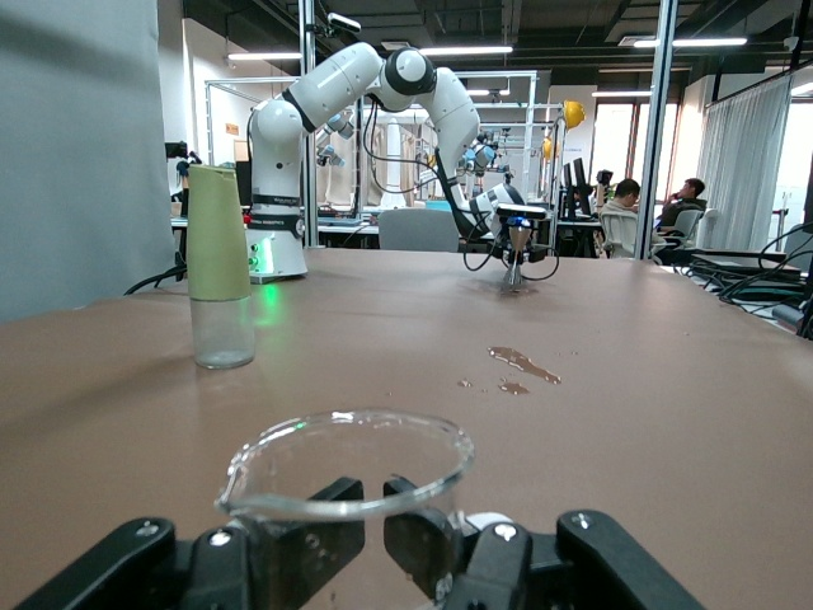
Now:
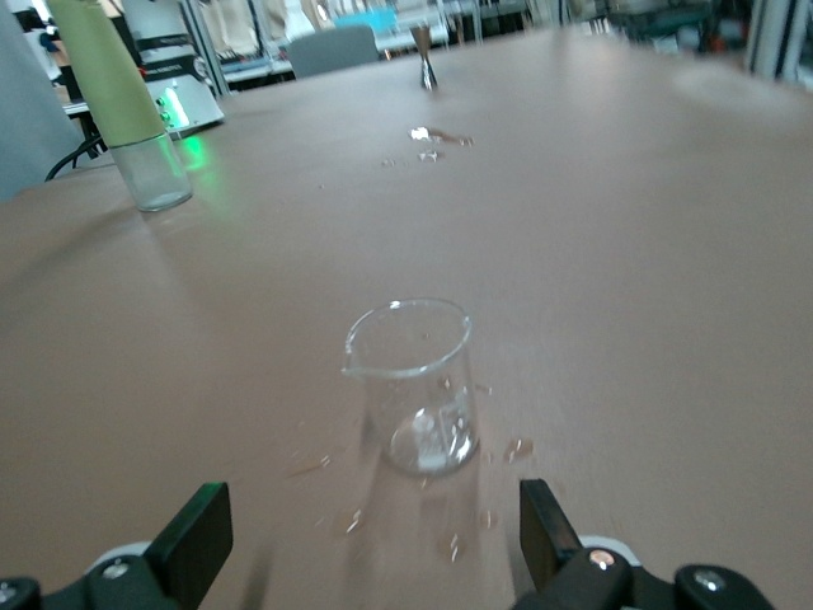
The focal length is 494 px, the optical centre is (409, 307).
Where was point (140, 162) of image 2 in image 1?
[213, 318]
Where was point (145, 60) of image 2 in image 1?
[254, 211]
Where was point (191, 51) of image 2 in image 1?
[297, 212]
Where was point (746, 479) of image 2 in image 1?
out of view
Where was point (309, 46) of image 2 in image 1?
[398, 220]
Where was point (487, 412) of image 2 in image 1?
out of view
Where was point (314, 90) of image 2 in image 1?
[394, 264]
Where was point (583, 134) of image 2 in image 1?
[686, 409]
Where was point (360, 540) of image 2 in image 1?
out of view
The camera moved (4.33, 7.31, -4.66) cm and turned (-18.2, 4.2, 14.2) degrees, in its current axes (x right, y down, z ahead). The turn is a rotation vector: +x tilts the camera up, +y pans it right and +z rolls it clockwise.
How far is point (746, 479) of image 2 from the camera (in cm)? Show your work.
In image 1: out of view, so can't triangulate
Depth ≈ 17.8 cm
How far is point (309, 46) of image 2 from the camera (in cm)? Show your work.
In image 1: (398, 220)
Lens distortion: small
Without the rotation = (398, 220) rotated by (18.2, -4.2, -14.2) degrees = (314, 54)
Shift in y = 54 - 46 = 8 px, too small to triangulate
Depth ≈ 245.0 cm
